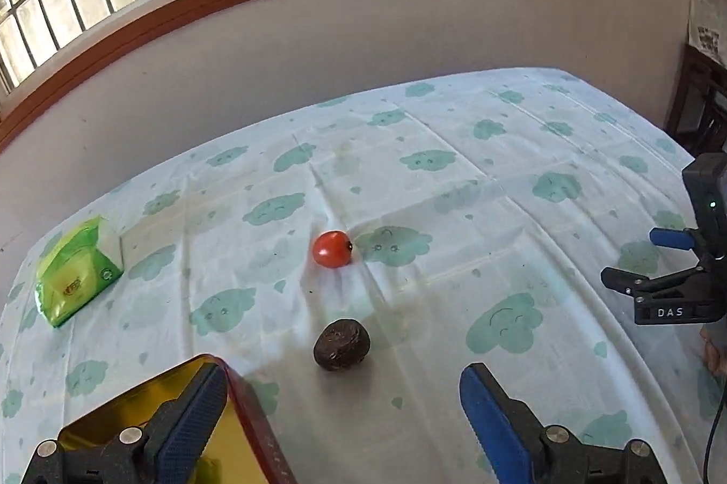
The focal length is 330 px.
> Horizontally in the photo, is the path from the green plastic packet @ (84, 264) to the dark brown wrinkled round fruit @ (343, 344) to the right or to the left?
Right
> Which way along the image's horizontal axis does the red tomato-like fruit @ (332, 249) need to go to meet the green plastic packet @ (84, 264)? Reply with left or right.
Left
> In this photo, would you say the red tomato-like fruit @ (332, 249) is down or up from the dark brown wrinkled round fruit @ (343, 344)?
Up
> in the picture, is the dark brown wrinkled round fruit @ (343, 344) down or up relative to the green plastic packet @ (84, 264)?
Down
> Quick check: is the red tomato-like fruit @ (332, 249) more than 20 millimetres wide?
Yep
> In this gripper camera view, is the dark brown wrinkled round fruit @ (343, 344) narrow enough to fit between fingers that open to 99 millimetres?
Yep
